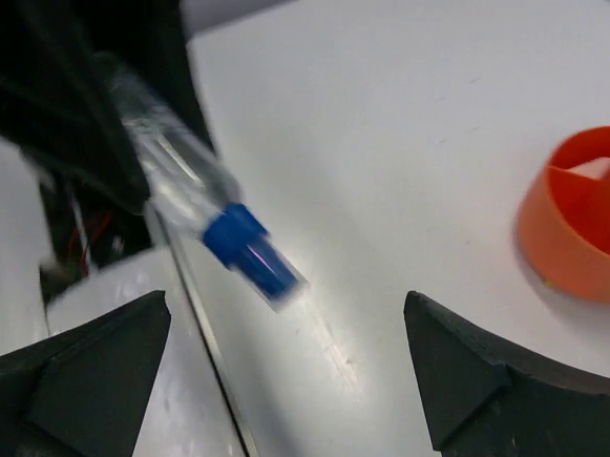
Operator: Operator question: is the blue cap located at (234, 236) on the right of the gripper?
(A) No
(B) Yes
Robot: A
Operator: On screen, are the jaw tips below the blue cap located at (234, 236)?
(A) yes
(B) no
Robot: A
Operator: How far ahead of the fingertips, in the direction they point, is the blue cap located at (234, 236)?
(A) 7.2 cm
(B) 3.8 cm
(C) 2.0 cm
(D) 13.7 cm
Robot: C
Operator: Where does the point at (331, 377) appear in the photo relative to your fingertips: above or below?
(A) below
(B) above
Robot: A
